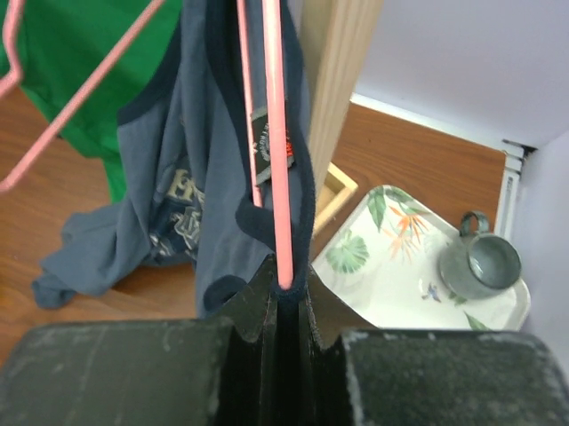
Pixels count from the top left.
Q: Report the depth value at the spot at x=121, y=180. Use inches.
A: 21.3 in
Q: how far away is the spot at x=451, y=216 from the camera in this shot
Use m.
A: 0.597 m
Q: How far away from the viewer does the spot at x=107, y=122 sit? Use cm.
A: 45.6 cm
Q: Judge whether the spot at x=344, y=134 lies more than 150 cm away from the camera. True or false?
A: false
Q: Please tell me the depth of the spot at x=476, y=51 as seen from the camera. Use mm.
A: 516 mm
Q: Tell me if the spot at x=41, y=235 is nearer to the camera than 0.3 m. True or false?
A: false
